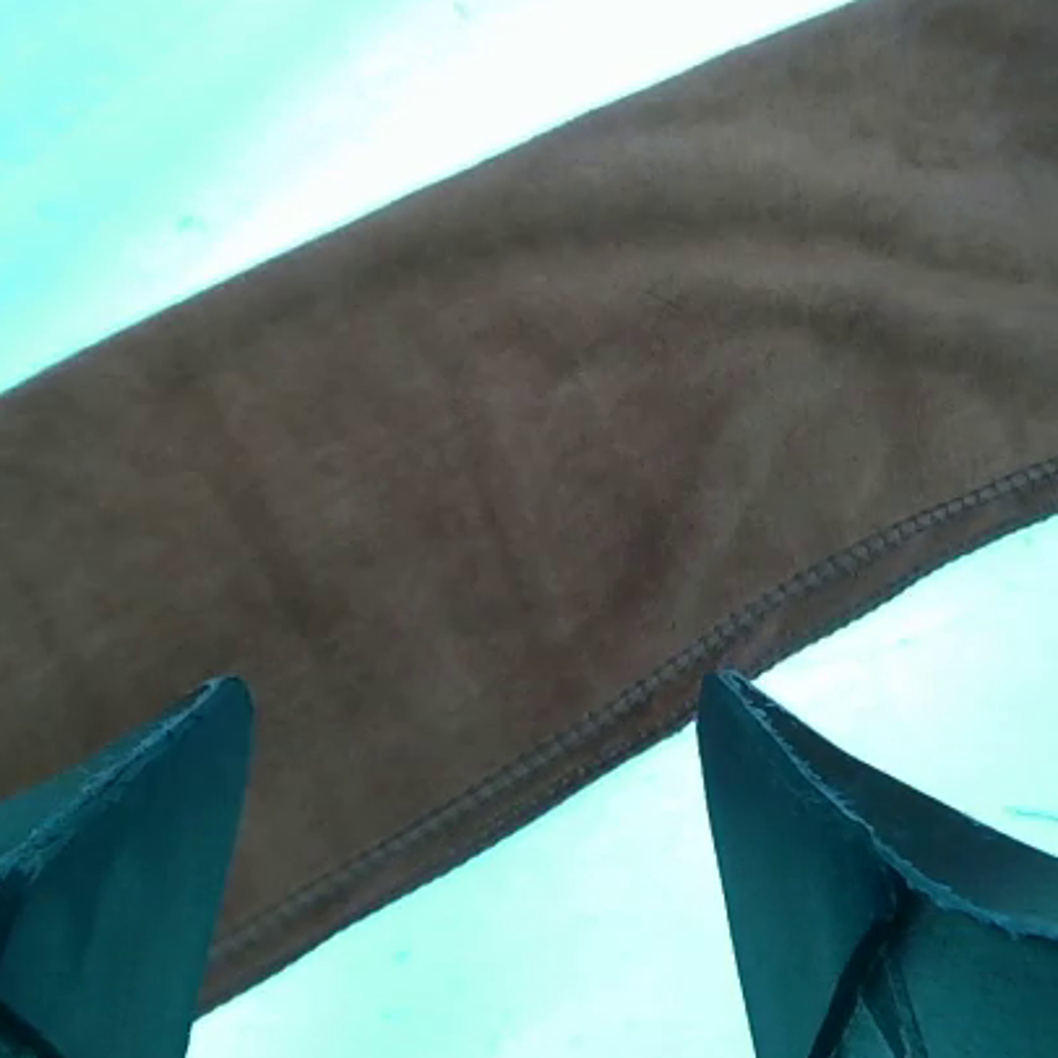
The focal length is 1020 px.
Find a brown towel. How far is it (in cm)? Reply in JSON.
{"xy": [605, 420], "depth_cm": 26.2}
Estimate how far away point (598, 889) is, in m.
0.265
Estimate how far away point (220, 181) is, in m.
0.245
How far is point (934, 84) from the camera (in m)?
0.274
